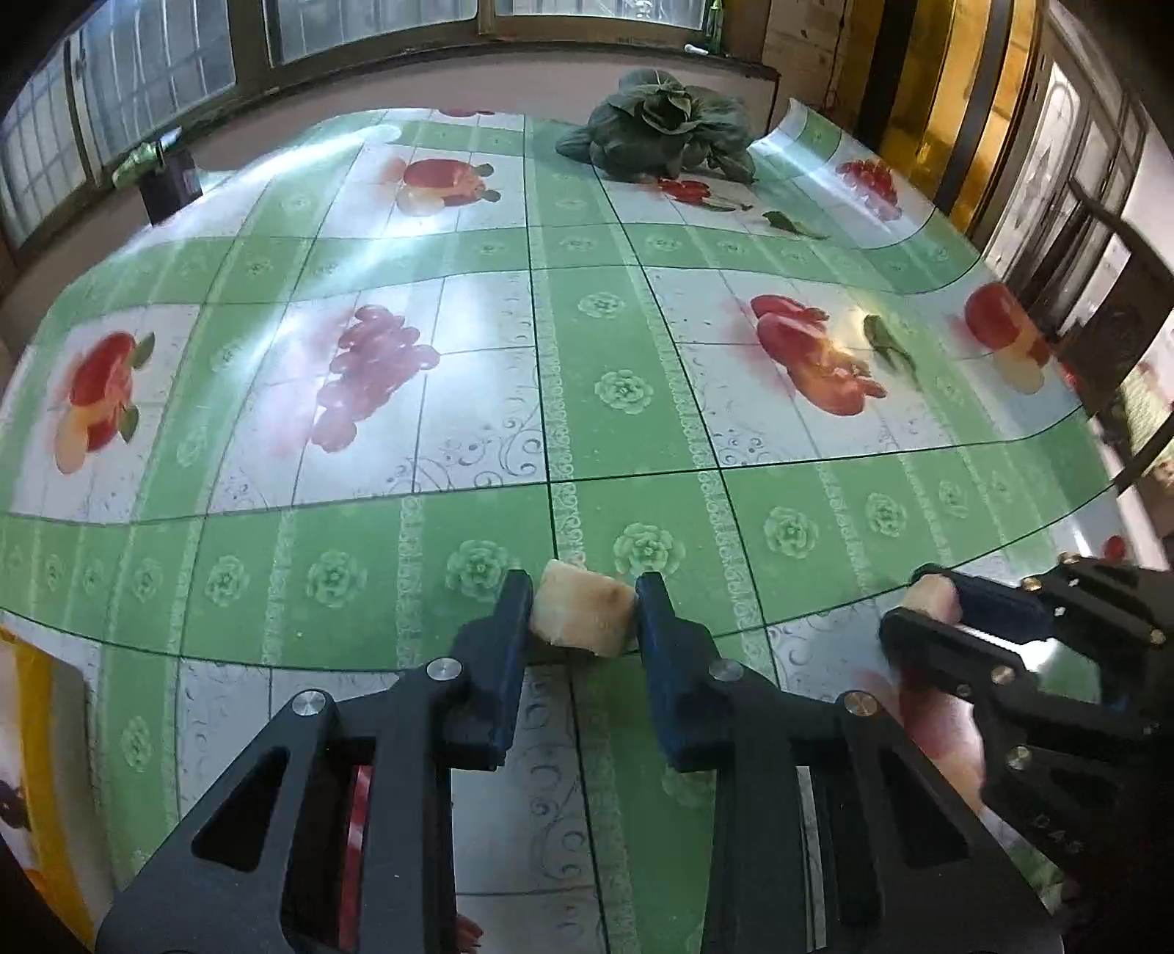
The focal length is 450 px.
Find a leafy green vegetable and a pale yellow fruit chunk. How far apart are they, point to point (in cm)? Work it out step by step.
Leafy green vegetable: pixel (659, 125), depth ≈ 28.3 cm
Pale yellow fruit chunk: pixel (582, 617), depth ≈ 10.5 cm
Difference across the image ≈ 32.9 cm
Depth difference = 28.3 - 10.5 = 17.8 cm
Straight-line distance = √(difference across the image² + depth difference²) = √(32.9² + 17.8²) = 37.4 cm
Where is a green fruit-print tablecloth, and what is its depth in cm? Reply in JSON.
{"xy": [624, 398], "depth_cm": 17.5}
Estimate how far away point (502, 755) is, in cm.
6.7
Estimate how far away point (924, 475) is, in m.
0.17
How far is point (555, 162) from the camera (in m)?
0.33
